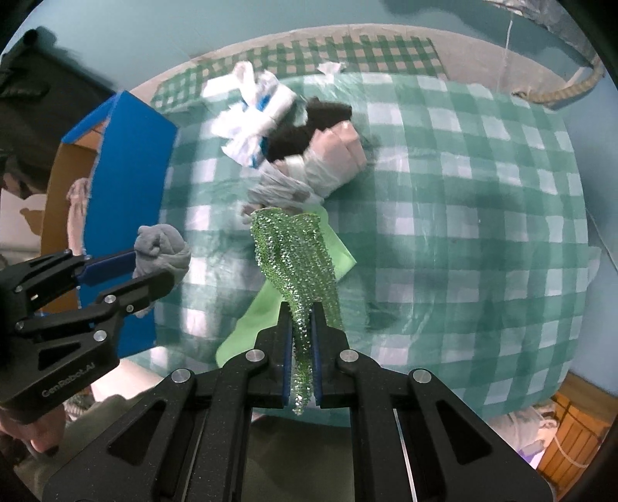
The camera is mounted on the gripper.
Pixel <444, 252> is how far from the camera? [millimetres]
From the viewpoint of this photo, pixel <444, 252> is 187 mm away.
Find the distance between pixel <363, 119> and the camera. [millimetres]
Looking through the camera, pixel <363, 119> is about 213 mm away.
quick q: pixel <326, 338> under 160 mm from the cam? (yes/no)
yes
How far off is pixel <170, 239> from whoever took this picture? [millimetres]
The camera depth at pixel <170, 239> is 140 mm.
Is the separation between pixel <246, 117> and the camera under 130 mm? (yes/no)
no
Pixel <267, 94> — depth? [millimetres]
Pixel <267, 94> sits 200 mm from the camera.
